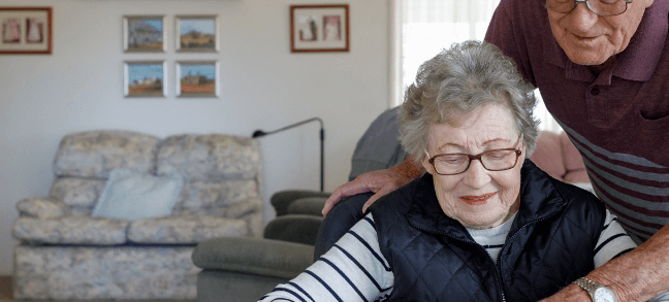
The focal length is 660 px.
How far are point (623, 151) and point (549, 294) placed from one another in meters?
0.33

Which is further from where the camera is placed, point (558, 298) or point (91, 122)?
point (91, 122)

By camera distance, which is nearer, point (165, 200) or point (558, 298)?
point (558, 298)

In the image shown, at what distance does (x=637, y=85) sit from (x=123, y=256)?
11.1 feet

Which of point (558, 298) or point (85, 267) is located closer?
point (558, 298)

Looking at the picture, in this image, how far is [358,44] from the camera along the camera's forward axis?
4953 mm

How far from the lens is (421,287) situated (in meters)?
1.15

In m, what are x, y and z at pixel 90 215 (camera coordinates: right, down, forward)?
(-1.61, 0.43, 4.46)

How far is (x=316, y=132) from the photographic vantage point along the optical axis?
16.4ft

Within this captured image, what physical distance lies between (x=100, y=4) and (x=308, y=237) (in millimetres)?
3199

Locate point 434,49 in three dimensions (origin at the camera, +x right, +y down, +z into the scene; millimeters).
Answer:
(743, -752, 4909)

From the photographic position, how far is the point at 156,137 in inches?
194

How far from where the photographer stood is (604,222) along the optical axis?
1.17 metres

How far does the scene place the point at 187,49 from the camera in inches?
196

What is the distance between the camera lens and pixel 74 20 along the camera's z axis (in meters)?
5.05

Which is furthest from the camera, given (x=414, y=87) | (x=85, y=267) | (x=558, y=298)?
(x=85, y=267)

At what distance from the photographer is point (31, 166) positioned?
509cm

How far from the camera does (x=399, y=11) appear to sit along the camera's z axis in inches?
194

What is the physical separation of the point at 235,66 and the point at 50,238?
1.83m

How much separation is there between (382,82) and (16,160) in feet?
9.24

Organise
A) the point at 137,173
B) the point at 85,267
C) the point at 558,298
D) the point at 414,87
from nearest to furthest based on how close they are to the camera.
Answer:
1. the point at 558,298
2. the point at 414,87
3. the point at 85,267
4. the point at 137,173

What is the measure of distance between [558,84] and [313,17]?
3827 mm

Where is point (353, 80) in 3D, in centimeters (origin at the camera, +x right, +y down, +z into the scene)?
(15, -53, 497)
